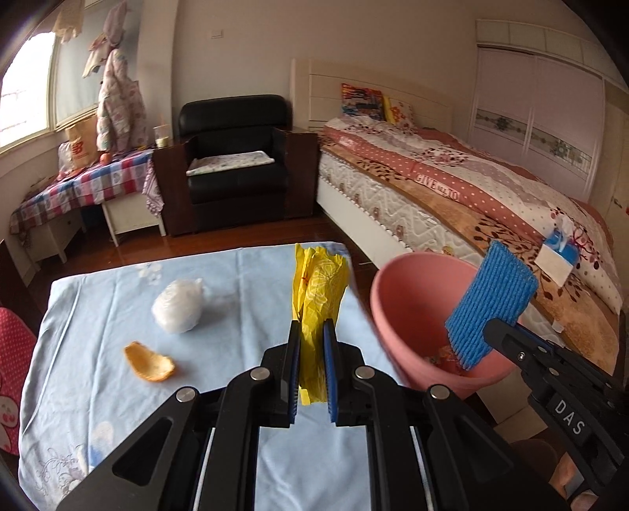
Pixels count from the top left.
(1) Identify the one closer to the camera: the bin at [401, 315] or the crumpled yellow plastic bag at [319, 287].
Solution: The crumpled yellow plastic bag
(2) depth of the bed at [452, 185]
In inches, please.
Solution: 24.4 inches
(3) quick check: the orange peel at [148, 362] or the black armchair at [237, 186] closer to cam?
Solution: The orange peel
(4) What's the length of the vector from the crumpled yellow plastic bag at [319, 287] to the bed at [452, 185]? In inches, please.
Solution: 27.4 inches
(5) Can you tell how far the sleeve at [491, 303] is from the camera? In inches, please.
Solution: 5.4 inches
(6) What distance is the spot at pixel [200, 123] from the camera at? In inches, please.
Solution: 53.4 inches
